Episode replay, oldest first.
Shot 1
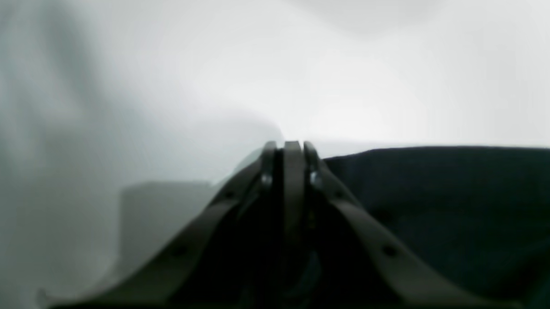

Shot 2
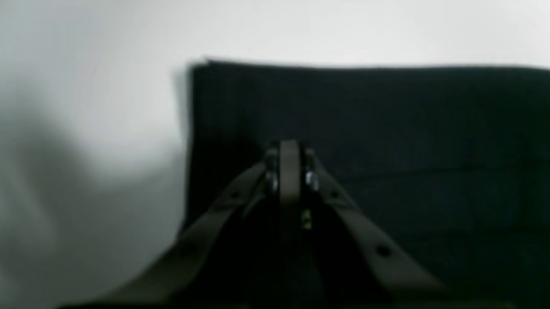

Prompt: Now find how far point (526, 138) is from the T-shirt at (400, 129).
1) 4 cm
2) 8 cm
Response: 2

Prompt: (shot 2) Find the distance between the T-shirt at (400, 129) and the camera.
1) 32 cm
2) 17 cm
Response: 2

